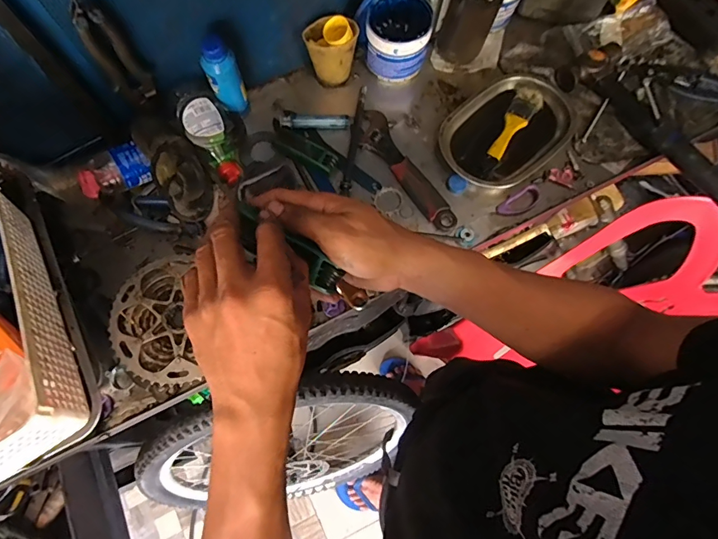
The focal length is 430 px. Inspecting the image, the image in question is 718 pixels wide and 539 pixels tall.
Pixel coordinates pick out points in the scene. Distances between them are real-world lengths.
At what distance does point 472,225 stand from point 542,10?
411mm

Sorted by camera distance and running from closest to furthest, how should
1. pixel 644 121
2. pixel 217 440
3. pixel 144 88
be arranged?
pixel 217 440 → pixel 144 88 → pixel 644 121

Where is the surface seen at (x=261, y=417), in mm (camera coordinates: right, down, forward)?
(-67, 101, 290)

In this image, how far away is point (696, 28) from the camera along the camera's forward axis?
73.0 centimetres

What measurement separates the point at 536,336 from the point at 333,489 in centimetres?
112.0

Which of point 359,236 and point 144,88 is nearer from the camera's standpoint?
point 359,236

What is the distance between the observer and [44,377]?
39.1 centimetres

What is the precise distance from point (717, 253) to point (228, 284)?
0.900m

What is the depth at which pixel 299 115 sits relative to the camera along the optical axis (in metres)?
0.708

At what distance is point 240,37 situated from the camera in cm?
63.1

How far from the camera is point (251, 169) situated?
0.633 meters

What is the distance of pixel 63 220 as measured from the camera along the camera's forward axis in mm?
660

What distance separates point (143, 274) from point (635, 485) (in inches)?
22.86

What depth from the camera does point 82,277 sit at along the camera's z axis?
628 mm

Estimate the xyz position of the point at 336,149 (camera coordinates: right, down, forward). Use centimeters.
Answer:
(-4.0, -20.0, 71.0)

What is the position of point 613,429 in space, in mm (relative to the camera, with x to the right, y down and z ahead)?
(142, 90, 253)

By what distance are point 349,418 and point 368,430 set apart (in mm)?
107

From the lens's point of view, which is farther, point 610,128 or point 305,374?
point 305,374

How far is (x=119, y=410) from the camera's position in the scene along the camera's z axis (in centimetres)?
58.9

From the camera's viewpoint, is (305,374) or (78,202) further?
(305,374)

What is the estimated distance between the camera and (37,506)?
75.8cm

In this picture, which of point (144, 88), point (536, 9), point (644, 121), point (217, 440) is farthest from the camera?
point (536, 9)

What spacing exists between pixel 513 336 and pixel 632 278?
1.070m
